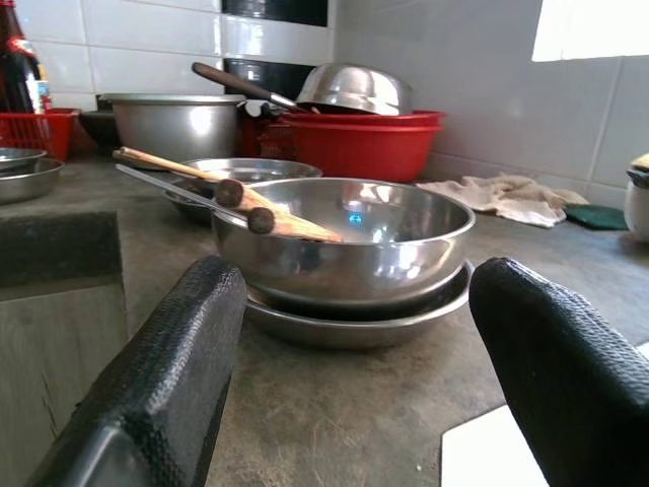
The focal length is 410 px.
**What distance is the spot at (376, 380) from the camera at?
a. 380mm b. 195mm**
b

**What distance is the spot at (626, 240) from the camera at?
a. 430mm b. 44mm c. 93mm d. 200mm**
a

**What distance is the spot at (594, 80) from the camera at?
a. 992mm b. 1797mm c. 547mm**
c

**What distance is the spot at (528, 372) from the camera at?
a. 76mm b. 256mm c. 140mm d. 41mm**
a

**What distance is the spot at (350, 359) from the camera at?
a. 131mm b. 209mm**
b

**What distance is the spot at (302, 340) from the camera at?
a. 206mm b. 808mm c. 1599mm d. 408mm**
a

